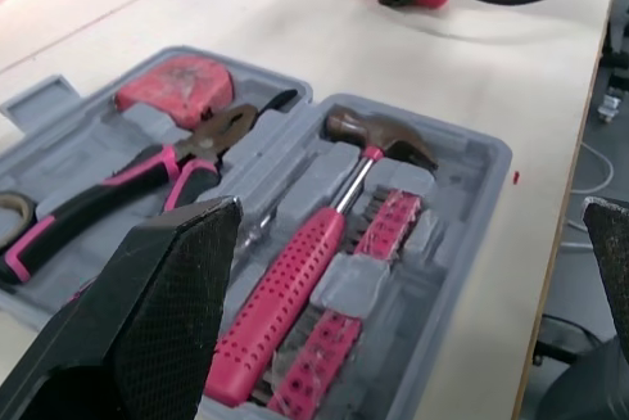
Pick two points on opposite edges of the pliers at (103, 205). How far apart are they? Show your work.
Actual size: about 12.4 cm
Endpoints: (1, 255), (237, 142)
Size in the image = sqrt((237 - 1)^2 + (255 - 142)^2) = 262 px
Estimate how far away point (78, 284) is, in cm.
22.3
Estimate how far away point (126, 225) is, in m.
0.250
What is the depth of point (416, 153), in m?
0.291
